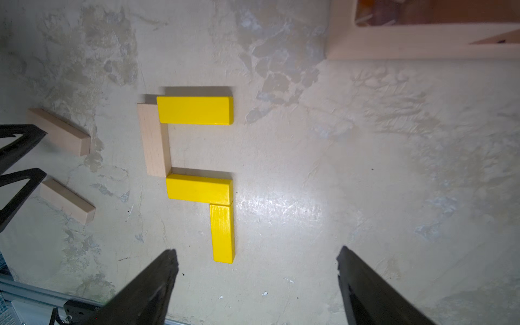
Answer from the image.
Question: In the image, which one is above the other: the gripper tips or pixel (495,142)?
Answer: Pixel (495,142).

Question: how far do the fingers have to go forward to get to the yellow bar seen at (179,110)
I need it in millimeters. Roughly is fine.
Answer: 158mm.

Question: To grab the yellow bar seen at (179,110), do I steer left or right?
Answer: Left.

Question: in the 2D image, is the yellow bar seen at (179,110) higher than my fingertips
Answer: Yes.

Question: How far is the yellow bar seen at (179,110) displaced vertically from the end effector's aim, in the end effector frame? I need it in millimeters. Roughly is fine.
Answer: 41mm up.

